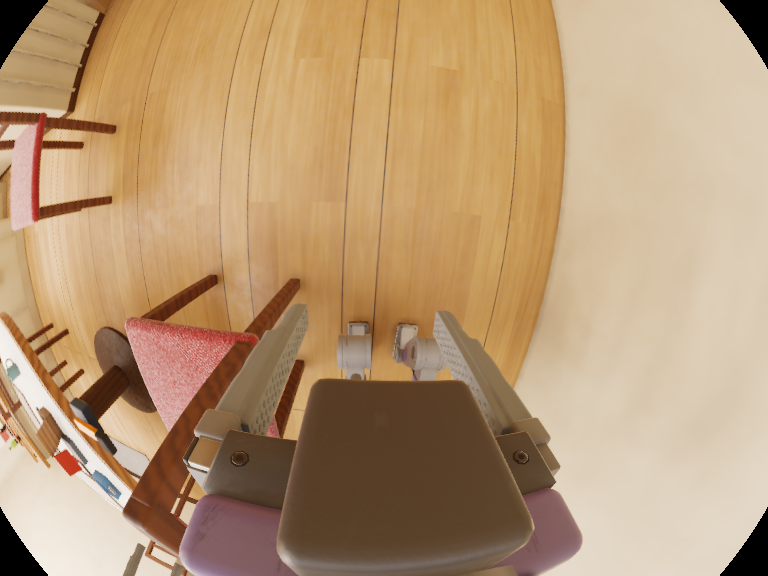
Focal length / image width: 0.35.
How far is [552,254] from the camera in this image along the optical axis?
1038 mm

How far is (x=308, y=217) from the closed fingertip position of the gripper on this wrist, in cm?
86.2

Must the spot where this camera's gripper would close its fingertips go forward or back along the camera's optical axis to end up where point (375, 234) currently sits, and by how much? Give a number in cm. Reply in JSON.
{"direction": "forward", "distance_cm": 80.6}

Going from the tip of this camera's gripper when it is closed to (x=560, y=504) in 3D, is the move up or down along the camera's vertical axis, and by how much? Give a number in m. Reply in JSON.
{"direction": "down", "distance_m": 0.027}

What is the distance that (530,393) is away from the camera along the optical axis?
1.116m

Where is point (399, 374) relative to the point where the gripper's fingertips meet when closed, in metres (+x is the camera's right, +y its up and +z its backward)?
(0.079, -0.379, -1.016)

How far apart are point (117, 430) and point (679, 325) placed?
3.713 metres

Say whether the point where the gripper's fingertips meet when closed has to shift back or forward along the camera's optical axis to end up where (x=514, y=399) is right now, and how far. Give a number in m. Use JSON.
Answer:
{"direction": "back", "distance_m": 0.081}

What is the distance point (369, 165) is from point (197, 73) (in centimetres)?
91.9

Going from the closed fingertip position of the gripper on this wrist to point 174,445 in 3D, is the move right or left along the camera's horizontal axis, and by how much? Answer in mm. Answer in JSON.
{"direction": "left", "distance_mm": 277}

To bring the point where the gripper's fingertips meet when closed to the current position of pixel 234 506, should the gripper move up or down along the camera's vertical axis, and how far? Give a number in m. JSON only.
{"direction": "down", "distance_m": 0.023}

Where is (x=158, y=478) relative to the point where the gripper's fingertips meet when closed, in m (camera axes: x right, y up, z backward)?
(-0.269, -0.213, -0.013)

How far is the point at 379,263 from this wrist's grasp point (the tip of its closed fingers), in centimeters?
85.0

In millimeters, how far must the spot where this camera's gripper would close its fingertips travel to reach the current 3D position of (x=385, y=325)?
939

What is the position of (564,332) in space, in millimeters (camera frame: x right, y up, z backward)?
(761, -188, -935)

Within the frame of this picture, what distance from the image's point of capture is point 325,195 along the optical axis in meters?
0.914

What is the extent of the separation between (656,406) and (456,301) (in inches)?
34.24

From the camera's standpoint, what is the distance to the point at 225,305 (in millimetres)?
1026

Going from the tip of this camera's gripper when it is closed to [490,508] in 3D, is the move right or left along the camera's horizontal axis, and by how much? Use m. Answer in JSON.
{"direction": "right", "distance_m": 0.021}

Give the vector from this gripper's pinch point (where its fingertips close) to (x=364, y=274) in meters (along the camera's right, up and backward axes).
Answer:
(-0.067, 0.072, -0.853)
